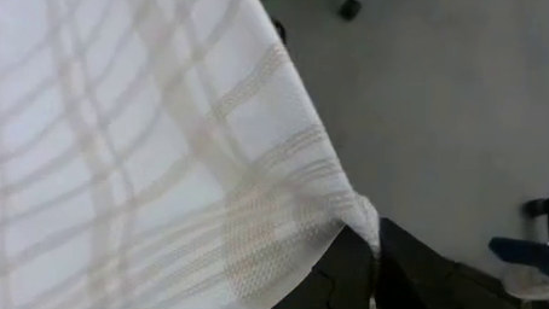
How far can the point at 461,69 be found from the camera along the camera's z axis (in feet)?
4.382

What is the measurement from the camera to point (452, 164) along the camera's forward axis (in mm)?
1159

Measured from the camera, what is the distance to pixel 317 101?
47.08 inches

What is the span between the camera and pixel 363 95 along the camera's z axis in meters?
1.226

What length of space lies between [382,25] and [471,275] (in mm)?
890

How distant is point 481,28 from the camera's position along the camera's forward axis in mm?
1440

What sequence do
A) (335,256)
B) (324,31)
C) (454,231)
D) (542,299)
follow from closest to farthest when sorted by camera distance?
(335,256) → (542,299) → (454,231) → (324,31)

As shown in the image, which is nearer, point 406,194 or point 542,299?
point 542,299

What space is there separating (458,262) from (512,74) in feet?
2.551

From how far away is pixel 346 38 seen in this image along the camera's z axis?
1320 mm

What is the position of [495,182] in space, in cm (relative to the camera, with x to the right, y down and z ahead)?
(69.4, 8.9, 115.3)

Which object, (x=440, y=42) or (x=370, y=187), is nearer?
(x=370, y=187)

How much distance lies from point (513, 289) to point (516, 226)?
1.067 feet

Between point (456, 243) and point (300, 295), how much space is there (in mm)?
1135

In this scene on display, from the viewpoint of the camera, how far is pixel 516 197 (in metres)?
1.138

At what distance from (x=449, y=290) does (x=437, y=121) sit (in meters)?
1.271

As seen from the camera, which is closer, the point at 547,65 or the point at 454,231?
the point at 454,231

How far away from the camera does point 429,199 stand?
1.099 metres

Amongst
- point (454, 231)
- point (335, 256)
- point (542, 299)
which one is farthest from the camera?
point (454, 231)

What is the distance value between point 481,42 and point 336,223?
1.570m

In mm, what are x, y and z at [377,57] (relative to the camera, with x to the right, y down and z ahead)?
(350, -328, 1304)

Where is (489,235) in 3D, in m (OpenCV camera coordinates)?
(0.629, 0.239, 1.069)

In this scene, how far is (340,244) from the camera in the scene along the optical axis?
84 mm
